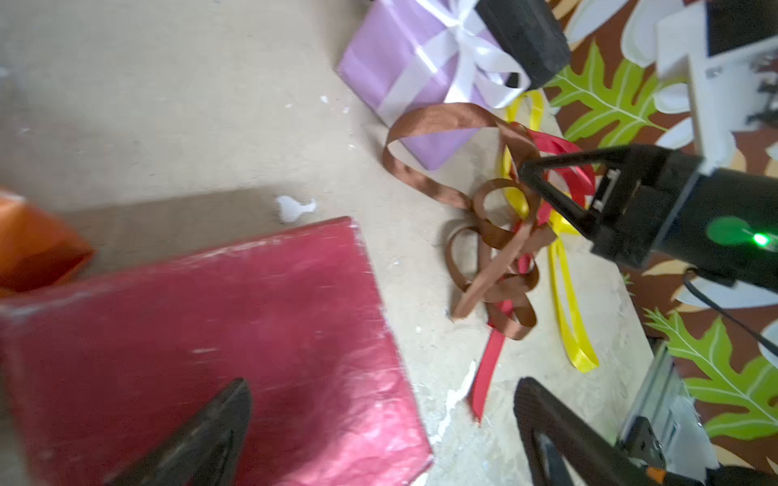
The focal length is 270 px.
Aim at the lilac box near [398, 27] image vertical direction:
up
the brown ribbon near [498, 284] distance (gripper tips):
241 mm
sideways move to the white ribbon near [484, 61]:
right 87 mm
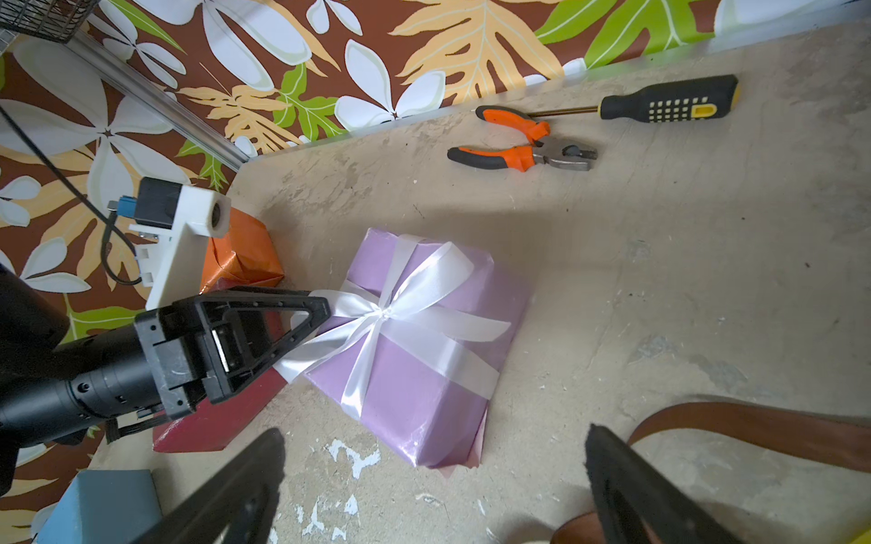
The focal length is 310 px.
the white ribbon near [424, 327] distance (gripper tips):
113 mm
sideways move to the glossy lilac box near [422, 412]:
left 8 mm
